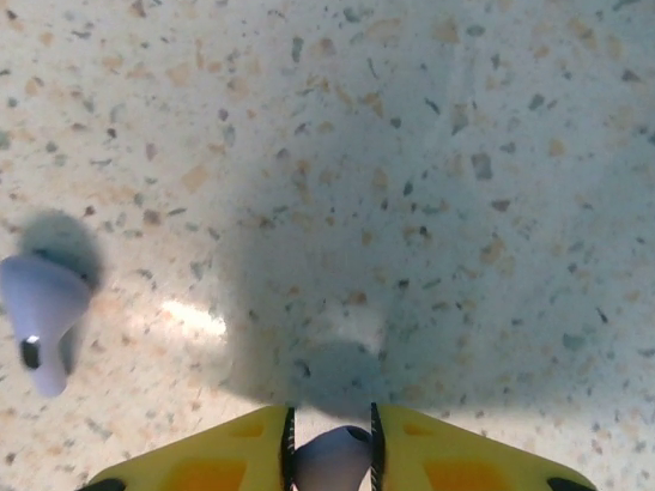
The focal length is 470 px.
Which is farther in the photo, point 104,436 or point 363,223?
point 104,436

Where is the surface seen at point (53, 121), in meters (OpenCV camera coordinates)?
(-0.047, -0.021, 0.080)

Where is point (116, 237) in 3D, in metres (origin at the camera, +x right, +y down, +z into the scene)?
(-0.039, -0.001, 0.087)

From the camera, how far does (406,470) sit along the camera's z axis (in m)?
0.064

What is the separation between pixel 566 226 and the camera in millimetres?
82

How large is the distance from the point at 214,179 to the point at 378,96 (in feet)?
0.102

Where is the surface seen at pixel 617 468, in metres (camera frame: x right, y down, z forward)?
(0.064, 0.049, 0.101)

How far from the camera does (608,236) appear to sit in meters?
0.082

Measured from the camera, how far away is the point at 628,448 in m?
0.099

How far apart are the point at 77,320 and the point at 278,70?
0.060m

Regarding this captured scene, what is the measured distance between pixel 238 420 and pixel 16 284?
0.150ft

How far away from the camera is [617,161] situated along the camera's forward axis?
77 millimetres

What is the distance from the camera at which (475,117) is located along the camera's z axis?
0.076 m

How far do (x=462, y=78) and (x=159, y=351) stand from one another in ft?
0.253

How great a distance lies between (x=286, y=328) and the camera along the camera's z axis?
0.303ft

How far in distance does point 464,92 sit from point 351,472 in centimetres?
6.8

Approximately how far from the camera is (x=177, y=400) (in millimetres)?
101

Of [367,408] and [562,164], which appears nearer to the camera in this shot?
[562,164]

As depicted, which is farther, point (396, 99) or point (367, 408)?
point (367, 408)

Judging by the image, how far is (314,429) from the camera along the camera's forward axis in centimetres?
10.1

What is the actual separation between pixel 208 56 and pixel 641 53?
66 mm
